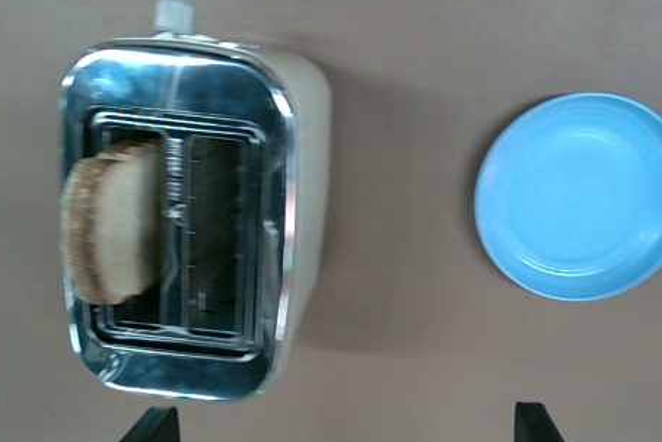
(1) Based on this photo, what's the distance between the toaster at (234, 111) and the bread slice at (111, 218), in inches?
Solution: Looks like 3.8 inches.
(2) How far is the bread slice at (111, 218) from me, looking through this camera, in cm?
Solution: Around 33.6 centimeters.
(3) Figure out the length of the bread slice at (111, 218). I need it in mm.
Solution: My estimate is 98 millimeters.
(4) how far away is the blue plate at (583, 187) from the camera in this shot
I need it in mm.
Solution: About 533 millimeters from the camera.
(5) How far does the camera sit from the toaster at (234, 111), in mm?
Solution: I'd say 345 millimeters.
